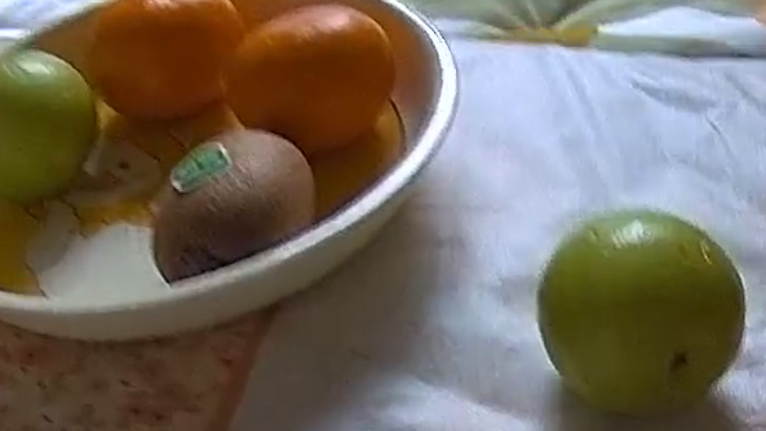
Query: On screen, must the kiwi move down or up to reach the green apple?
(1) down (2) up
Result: (1) down
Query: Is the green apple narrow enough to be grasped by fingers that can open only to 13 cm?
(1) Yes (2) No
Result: (1) Yes
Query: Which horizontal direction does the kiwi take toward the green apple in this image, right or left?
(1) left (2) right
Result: (2) right
